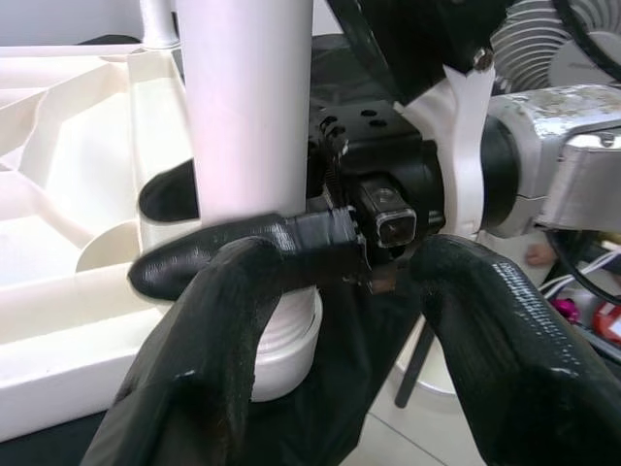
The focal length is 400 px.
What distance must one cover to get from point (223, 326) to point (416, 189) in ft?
0.292

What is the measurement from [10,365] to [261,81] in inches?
4.92

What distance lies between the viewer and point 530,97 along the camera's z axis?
15.3cm

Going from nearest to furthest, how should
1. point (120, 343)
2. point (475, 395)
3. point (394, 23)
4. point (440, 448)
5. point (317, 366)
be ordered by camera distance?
point (475, 395) < point (394, 23) < point (120, 343) < point (317, 366) < point (440, 448)

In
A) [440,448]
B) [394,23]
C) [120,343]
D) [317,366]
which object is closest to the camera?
[394,23]

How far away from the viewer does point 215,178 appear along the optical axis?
13.2 centimetres

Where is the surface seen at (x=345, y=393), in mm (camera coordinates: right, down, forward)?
(14, 76, 190)

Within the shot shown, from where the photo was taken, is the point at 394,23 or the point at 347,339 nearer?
the point at 394,23

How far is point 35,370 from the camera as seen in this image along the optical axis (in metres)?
0.131

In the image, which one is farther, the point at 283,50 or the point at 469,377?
the point at 283,50

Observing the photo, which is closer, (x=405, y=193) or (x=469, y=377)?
(x=469, y=377)

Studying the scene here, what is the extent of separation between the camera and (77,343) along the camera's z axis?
0.456ft

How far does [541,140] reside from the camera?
5.46 inches

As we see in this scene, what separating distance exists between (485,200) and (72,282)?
15.3cm

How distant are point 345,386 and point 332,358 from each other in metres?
0.015

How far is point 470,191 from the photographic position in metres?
0.132

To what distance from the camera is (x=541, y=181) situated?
147 millimetres

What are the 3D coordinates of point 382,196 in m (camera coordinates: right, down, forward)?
(0.021, -0.012, 0.127)

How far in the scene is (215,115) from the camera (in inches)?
4.76

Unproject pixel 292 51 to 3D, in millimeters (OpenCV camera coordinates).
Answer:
(-7, -54, 116)

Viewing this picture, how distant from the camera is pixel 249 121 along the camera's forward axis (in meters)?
0.121

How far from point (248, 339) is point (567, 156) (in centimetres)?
13.1
